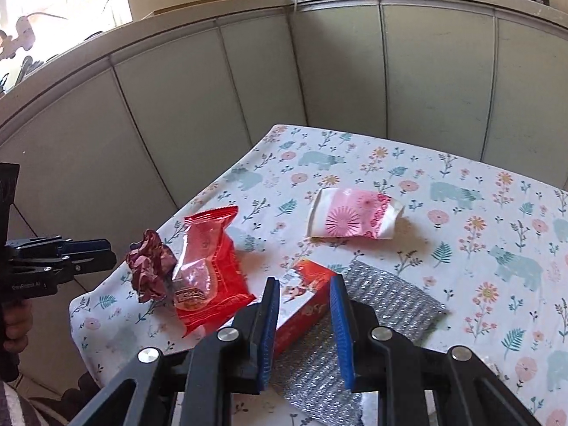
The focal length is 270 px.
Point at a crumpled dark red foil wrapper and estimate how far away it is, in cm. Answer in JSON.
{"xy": [152, 272], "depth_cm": 20.0}
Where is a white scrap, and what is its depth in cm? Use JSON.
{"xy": [370, 415], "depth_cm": 12.5}
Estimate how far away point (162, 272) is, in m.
0.216
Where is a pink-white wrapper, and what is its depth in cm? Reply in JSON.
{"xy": [355, 220], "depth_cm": 24.0}
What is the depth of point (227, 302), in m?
0.195
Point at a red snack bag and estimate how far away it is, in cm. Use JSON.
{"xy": [208, 272], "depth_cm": 21.6}
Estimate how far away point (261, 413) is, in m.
0.148
